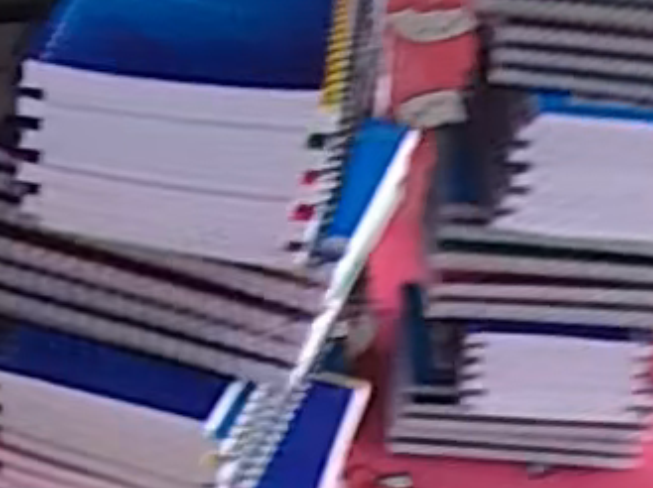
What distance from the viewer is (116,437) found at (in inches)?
16.05

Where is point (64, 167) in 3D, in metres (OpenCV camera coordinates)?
(-0.076, -0.022, 0.359)

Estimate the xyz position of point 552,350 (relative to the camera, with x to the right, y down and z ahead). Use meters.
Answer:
(0.107, 0.050, 0.604)

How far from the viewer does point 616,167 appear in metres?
0.55

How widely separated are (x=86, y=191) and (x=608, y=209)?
0.28 m

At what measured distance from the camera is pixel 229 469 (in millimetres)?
402

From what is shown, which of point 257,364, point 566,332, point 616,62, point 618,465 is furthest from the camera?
point 618,465

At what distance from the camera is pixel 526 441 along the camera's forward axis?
67.7cm

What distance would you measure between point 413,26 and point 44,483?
0.74 metres

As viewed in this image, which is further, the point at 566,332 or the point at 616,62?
the point at 566,332

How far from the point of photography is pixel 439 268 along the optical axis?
60.0 centimetres

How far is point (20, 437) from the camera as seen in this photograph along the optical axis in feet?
1.39

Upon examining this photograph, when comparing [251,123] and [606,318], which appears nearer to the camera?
[251,123]

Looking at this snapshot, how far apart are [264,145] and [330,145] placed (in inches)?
0.71

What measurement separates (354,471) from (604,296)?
6.58 inches

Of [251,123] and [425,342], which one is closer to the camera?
[251,123]

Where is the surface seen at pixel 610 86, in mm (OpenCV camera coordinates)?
(126, -70, 563)

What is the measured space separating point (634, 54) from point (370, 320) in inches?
11.62

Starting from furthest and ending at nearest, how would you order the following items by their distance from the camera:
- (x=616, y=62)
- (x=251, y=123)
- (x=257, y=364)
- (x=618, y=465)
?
(x=618, y=465), (x=616, y=62), (x=257, y=364), (x=251, y=123)

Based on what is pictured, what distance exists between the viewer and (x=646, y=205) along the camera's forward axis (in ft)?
1.85

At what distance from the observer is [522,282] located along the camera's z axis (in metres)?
0.60

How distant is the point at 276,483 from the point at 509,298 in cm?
19.1

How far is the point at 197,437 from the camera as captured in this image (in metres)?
0.40
